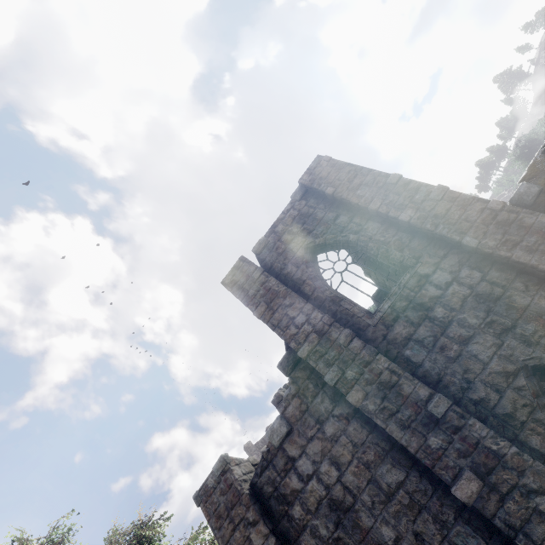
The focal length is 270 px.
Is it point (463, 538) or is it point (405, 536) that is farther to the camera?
point (405, 536)

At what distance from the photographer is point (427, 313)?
664 cm

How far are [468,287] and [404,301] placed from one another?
4.73 feet

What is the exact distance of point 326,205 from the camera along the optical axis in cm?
940

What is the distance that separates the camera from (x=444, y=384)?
19.5 ft

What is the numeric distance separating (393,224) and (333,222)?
186cm

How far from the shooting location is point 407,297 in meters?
7.00

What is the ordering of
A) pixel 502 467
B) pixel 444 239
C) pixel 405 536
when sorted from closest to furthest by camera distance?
pixel 502 467 → pixel 405 536 → pixel 444 239

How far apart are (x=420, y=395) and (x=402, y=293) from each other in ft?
8.08

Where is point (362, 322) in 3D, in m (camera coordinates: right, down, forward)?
(2.40, 1.33, 7.27)

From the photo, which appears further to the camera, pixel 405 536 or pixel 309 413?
pixel 309 413

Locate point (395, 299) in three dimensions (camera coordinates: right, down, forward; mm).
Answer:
(3212, 700, 7113)

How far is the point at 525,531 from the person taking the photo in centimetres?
446

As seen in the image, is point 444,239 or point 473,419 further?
point 444,239

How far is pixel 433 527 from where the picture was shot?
520cm

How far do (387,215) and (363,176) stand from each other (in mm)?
1710

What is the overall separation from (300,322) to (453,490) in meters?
4.55

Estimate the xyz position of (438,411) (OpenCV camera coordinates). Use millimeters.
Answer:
(3345, 2812, 5504)

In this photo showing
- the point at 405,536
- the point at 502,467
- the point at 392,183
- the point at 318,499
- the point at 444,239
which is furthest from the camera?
the point at 392,183

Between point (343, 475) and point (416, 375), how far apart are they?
110 inches

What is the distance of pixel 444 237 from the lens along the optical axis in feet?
22.9

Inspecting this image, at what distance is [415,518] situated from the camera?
5359 mm

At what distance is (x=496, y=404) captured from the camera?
5.41 metres
